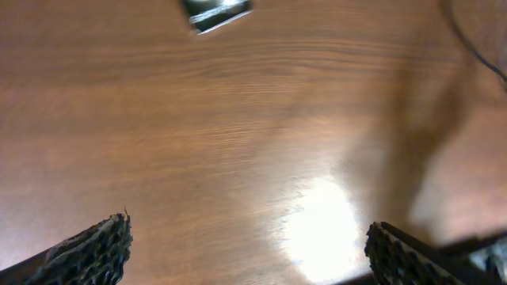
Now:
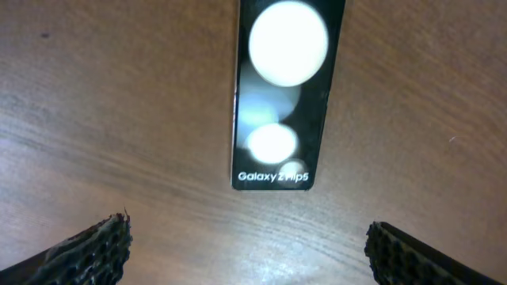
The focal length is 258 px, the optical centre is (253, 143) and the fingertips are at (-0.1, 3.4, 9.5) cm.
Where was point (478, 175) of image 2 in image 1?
out of view
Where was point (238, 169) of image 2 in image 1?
[193, 13]
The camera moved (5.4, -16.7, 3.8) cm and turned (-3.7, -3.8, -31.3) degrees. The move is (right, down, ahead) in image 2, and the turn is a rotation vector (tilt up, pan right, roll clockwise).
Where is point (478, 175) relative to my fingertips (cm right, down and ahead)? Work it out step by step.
In image 1: out of view, so can't triangulate
Depth by eye ≈ 24.7 cm
Right of the camera ≈ 21.8 cm
Down from the camera ≈ 3.1 cm
Offset = (right, down, depth) - fingertips = (21.8, 3.1, 24.7) - (-0.1, 3.4, 9.5) = (21.9, -0.3, 15.2) cm
Between the fingers? no
